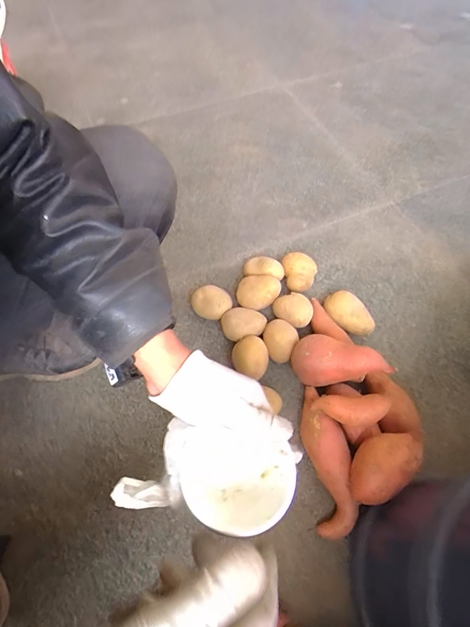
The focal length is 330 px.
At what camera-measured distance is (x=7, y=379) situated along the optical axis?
544mm

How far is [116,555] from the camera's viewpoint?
17.85 inches

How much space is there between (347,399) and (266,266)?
0.900ft

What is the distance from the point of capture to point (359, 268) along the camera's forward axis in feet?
2.183

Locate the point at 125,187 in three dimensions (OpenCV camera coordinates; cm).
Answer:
(-11.7, -13.5, 35.0)

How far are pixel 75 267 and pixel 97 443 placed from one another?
0.365 metres

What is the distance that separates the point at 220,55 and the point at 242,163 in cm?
67.5

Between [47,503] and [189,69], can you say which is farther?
[189,69]

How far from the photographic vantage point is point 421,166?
78.2 centimetres

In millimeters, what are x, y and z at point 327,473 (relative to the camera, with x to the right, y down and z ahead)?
(129, 223, 456)

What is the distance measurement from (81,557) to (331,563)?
13.51 inches

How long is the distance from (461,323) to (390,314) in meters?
0.129

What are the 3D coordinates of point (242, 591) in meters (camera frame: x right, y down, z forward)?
(0.004, 0.165, 0.195)

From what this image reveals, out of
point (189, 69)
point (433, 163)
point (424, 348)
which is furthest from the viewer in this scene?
point (189, 69)

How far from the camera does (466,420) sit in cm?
53.1

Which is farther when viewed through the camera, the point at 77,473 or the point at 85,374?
the point at 85,374

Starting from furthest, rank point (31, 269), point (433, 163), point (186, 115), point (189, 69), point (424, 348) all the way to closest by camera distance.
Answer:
point (189, 69) > point (186, 115) > point (433, 163) > point (424, 348) > point (31, 269)

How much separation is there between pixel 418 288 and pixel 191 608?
0.634 m

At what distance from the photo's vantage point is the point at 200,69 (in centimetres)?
111.6

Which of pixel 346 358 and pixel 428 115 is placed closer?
pixel 346 358

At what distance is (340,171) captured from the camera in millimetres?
782

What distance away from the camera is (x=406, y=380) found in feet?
1.852

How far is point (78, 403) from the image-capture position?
55.3 cm
